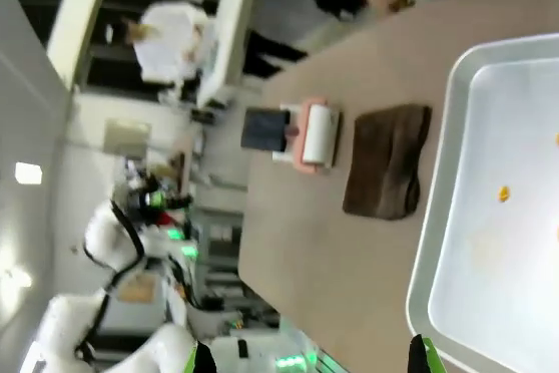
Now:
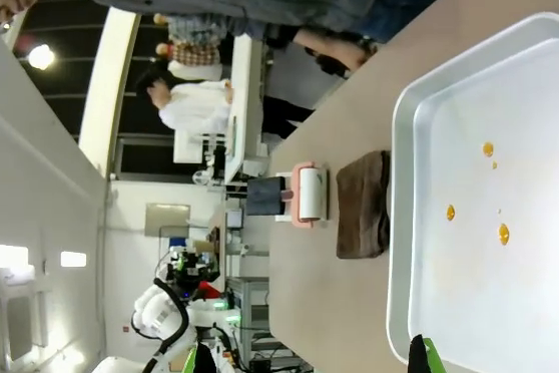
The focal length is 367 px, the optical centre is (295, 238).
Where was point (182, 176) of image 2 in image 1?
[147, 95]
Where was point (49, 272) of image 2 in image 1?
[3, 187]
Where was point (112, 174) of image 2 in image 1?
[77, 87]
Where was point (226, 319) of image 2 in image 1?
[182, 251]
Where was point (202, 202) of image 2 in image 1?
[164, 123]
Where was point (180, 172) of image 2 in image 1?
[146, 90]
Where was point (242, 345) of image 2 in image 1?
[196, 280]
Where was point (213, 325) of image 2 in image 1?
[168, 257]
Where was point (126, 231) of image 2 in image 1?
[84, 147]
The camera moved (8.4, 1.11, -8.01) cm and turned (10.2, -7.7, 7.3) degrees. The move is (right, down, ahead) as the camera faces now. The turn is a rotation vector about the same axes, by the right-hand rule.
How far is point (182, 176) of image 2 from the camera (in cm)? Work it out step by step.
Same point in image 1: (147, 95)
Lens distortion: too large to triangulate
Depth ~ 614.4 cm
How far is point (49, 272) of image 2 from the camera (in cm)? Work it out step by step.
Same point in image 1: (3, 187)
Lens distortion: too large to triangulate
Depth ~ 319.2 cm
